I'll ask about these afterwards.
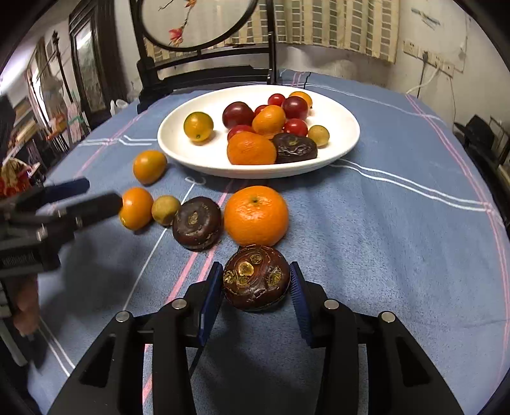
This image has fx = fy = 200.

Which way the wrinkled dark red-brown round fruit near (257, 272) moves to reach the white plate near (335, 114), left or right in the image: right.
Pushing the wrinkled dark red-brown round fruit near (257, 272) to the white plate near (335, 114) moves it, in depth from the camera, farther
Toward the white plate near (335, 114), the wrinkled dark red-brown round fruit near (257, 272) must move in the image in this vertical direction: up.
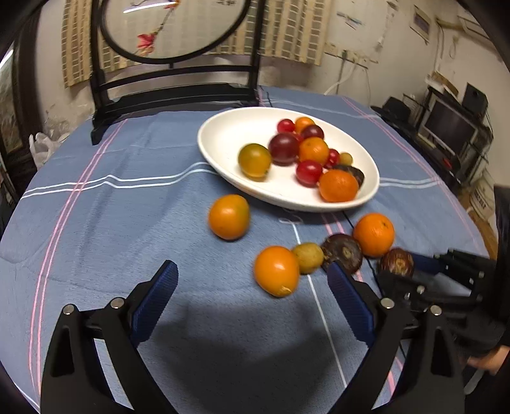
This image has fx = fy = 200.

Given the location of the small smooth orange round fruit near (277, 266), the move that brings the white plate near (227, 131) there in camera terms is 55 millimeters to the right, 159 millimeters down and 151 millimeters back.
